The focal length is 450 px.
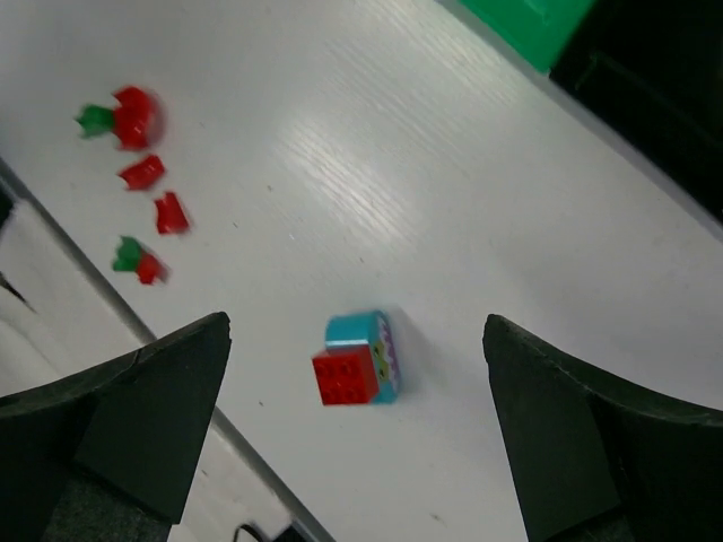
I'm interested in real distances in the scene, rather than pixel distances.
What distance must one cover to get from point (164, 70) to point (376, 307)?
250 millimetres

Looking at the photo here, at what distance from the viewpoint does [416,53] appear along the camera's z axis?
0.894ft

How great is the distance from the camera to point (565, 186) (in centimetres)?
25.4

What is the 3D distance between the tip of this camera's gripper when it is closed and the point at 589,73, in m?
0.16

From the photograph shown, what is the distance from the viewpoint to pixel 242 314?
358 millimetres

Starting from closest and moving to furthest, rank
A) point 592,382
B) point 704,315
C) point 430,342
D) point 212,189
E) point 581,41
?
point 592,382 → point 581,41 → point 704,315 → point 430,342 → point 212,189

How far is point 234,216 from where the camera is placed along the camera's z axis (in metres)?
0.34

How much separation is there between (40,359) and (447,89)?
1.686 feet

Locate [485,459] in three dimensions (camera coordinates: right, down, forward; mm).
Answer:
(78, 129, 300)

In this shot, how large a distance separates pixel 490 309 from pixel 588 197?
0.09m

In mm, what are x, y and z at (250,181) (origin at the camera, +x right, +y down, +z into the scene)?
(-91, -66, 334)

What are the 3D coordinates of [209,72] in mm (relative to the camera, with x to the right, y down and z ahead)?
(-121, -147, 331)

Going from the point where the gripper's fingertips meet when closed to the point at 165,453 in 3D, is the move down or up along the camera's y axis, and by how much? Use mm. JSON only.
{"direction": "down", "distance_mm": 26}

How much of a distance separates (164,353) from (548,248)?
8.79 inches

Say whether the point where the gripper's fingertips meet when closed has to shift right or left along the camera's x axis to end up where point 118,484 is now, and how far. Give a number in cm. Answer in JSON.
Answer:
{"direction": "left", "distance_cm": 4.4}

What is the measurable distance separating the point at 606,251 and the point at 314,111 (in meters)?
0.21

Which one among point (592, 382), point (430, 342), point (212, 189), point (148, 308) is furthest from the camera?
point (148, 308)

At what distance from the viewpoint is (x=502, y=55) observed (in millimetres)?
255

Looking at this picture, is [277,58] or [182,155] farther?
[182,155]

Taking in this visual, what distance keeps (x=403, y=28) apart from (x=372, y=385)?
22.1 cm

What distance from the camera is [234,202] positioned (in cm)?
34.3

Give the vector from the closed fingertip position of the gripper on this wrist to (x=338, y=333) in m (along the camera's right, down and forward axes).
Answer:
(-0.016, 0.023, 0.138)

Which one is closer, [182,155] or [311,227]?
[311,227]

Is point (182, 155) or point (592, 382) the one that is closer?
point (592, 382)

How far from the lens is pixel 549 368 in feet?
0.31

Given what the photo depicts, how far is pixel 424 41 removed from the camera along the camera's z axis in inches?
10.61

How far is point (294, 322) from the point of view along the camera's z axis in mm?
340
